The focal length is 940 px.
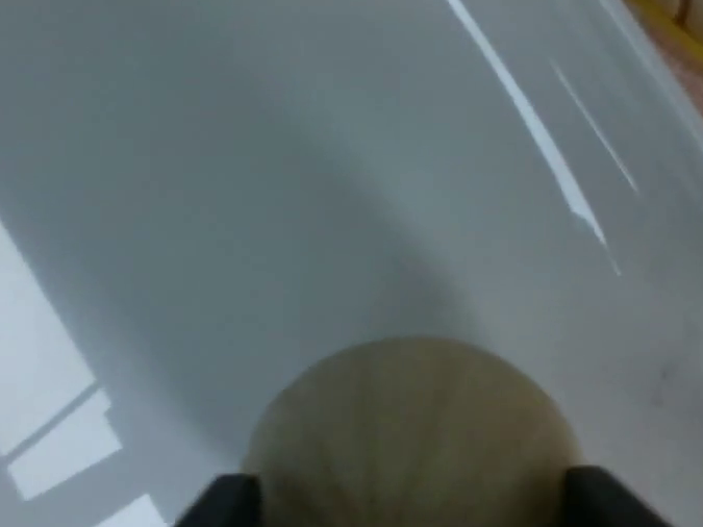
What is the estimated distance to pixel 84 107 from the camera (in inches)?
7.04

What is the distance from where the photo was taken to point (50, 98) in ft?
0.59

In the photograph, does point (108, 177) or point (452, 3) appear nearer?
point (452, 3)

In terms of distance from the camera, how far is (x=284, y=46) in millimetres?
166

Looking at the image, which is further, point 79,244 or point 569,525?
point 79,244

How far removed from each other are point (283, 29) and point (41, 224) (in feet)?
0.20

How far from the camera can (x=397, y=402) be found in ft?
0.37

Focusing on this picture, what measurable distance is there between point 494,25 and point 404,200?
0.03 meters

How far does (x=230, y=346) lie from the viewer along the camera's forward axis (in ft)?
0.56

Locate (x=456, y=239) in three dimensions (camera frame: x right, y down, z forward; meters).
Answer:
(0.018, -0.004, 0.158)

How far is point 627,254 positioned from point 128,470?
9.9 centimetres

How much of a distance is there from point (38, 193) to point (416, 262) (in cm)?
7.5

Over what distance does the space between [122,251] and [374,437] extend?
85mm

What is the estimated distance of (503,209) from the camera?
15.5cm

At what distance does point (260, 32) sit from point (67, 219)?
0.168 ft

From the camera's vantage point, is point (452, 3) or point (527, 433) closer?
point (527, 433)

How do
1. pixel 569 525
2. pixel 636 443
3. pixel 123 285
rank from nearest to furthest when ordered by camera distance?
1. pixel 569 525
2. pixel 636 443
3. pixel 123 285

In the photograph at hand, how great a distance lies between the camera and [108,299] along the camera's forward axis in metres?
0.18

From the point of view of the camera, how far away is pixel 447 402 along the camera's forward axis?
11.3 cm

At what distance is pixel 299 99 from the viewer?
0.17 metres

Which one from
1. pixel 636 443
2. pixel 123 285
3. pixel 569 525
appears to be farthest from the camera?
pixel 123 285

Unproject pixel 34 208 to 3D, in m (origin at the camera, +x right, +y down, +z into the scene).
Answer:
(-0.060, -0.010, 0.182)

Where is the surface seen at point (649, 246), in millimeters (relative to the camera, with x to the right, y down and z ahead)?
(45, -3, 142)
